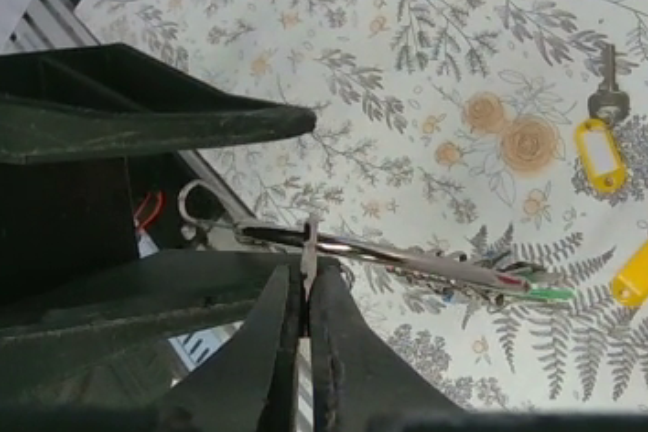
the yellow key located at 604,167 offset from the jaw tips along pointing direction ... 22.0 cm
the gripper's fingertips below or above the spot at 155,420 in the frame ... above
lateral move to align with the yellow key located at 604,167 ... right by 18.6 cm
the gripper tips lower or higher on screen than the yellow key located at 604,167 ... lower
